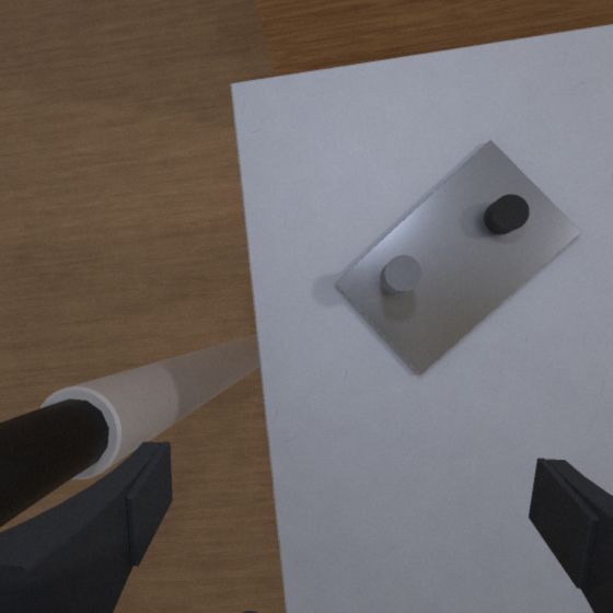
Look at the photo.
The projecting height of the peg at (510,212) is 0.9 inches.
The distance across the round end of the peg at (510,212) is 1.2 inches.
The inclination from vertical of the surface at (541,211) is 90°.
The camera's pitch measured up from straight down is 5°.
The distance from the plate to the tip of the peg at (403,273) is 2.1 inches.
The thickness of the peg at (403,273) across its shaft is 1.2 inches.
